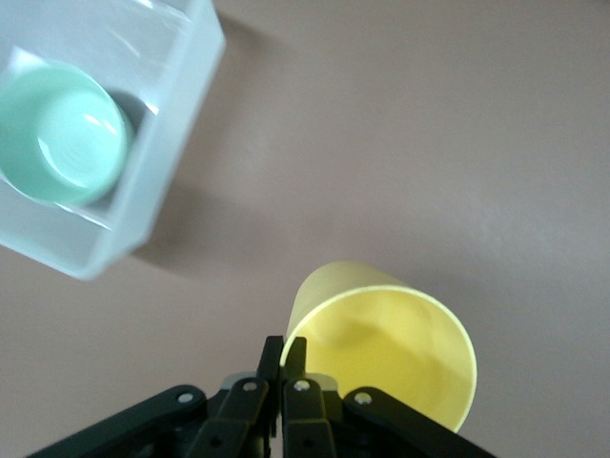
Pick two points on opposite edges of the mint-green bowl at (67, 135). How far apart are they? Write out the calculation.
Real size ≈ 12.3 cm
Opposite edges: (66, 65), (66, 203)
Size in pixels = 203 − 65 = 138 px
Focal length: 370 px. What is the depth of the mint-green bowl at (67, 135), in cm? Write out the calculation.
Depth = focal length × real size ÷ size in pixels = 370 × 12.3 ÷ 138 = 33.0 cm
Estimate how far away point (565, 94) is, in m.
0.342
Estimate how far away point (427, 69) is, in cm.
34.1
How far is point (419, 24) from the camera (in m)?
0.335
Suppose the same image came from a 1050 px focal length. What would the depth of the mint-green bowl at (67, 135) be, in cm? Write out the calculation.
Depth = focal length × real size ÷ size in pixels = 1050 × 12.3 ÷ 138 = 93.6 cm
